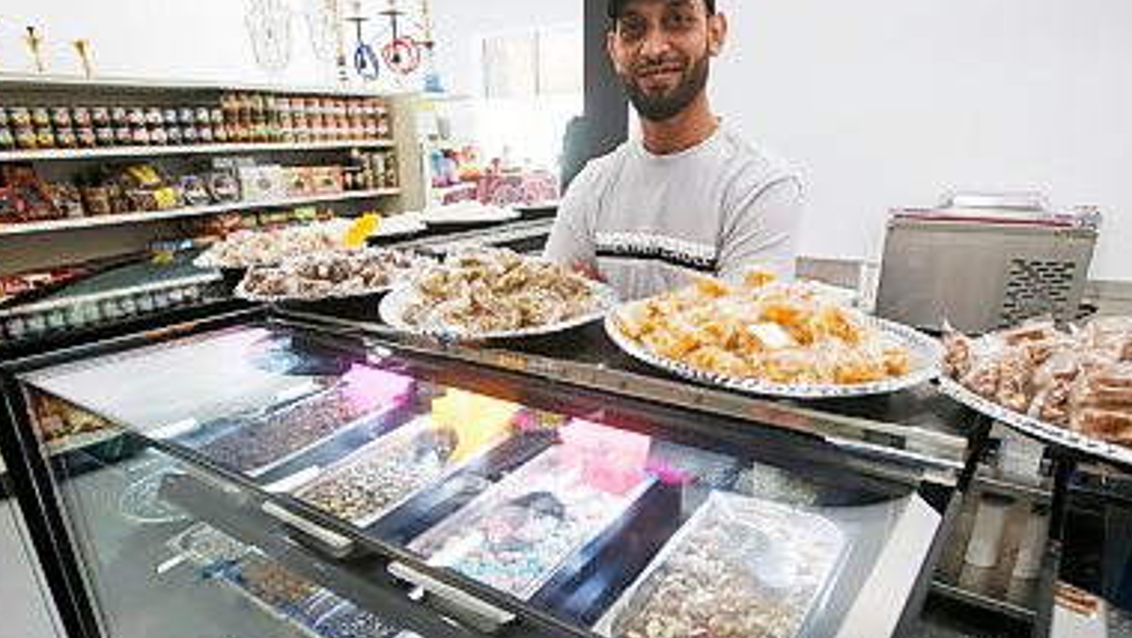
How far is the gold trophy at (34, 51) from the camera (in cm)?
404.7
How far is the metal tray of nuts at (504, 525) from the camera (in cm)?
92.0
